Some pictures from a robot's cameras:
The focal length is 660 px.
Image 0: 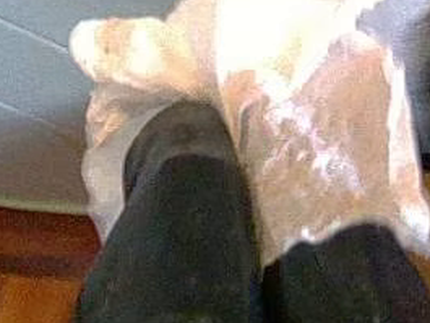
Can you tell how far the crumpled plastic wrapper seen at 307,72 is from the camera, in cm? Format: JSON {"answer_cm": 8}
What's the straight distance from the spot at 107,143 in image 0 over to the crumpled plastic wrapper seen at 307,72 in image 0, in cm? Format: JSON {"answer_cm": 5}
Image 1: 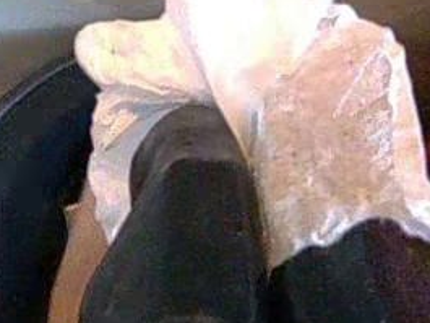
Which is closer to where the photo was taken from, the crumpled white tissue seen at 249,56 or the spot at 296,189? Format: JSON {"answer": "spot at 296,189"}
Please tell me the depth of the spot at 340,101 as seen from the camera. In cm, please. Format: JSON {"answer_cm": 8}
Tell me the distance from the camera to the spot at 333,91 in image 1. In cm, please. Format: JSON {"answer_cm": 8}
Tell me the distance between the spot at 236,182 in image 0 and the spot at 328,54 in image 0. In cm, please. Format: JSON {"answer_cm": 3}
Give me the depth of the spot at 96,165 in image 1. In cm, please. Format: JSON {"answer_cm": 12}
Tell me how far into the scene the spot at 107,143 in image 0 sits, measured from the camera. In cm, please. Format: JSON {"answer_cm": 12}
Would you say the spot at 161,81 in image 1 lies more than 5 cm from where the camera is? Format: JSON {"answer": true}
